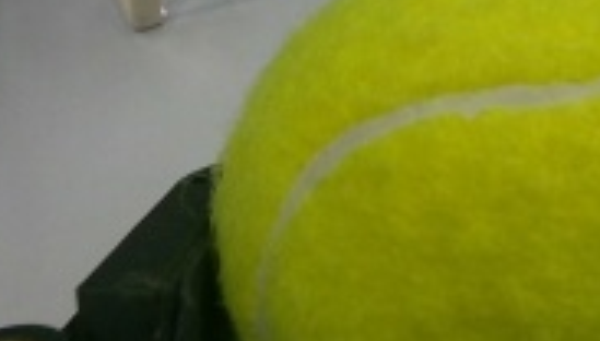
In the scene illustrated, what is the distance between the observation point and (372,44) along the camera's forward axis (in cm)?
6.3

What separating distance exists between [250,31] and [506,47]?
20.5 cm

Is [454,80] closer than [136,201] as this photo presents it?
Yes

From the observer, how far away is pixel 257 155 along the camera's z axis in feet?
0.228

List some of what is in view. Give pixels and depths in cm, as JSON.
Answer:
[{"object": "yellow tennis ball", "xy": [516, 231], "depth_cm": 5.5}]

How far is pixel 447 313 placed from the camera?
5.8 centimetres

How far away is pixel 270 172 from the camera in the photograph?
0.220 feet

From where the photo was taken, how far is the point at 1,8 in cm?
26.2

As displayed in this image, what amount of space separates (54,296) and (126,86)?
72 millimetres

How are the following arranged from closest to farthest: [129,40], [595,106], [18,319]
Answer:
[595,106], [18,319], [129,40]

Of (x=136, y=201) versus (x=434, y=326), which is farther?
(x=136, y=201)

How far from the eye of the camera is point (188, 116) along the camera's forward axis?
0.237 meters

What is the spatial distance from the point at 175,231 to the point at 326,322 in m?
0.026

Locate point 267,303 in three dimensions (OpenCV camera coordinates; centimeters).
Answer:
(-0.3, 1.2, 6.8)

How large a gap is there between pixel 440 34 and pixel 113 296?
39 millimetres

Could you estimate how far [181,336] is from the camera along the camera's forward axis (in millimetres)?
73

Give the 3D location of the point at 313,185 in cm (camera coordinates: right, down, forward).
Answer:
(0.1, 0.1, 6.3)

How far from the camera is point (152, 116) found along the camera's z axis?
9.32 inches
